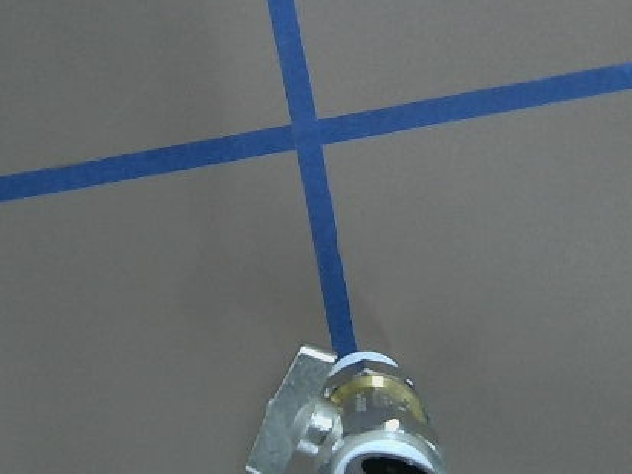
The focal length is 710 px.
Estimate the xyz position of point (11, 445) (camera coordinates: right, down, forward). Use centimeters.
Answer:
(-12.9, 8.8, 29.9)

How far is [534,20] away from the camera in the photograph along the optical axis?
10.34 inches

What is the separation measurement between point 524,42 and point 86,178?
6.94 inches

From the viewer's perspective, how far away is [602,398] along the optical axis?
11.50 inches

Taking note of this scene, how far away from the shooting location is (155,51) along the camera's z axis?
0.875 ft

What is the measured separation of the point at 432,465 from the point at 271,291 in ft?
0.351

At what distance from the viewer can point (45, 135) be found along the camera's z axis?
0.273 m

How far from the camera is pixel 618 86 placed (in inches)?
10.51

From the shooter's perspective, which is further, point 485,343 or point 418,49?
point 485,343

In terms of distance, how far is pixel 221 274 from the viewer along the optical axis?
284 mm

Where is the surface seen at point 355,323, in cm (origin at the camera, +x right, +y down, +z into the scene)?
(1.6, 3.5, 28.7)

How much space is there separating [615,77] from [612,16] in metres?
0.023

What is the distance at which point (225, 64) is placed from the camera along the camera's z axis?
26.7 centimetres

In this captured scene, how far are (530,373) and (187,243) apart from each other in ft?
0.487

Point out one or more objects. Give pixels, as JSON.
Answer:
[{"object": "PPR valve", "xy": [355, 383]}]

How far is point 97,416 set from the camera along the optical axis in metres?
0.296
